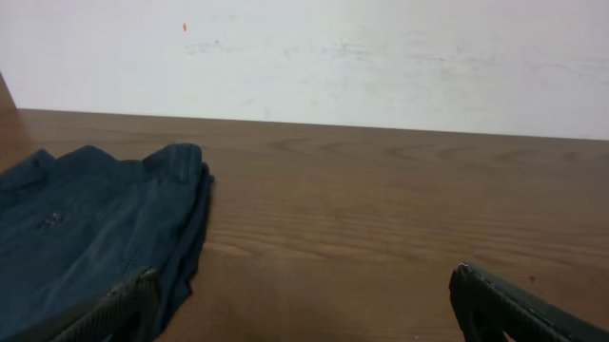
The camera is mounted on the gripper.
Operator: Please compute the straight-line distance between the spot at (593, 254) and the spot at (115, 313). Answer in cm. Round it.
Robot: 47 centimetres
Operator: Length of the straight line joining the spot at (393, 210) and the spot at (422, 81)? Answer in cm. Round it.
Robot: 30 centimetres
Operator: What's the depth to the spot at (422, 81)? Answer in cm. Round it.
Robot: 57 centimetres
Operator: Depth reading at the spot at (315, 247)? Answer in cm. Round it.
Robot: 34 centimetres
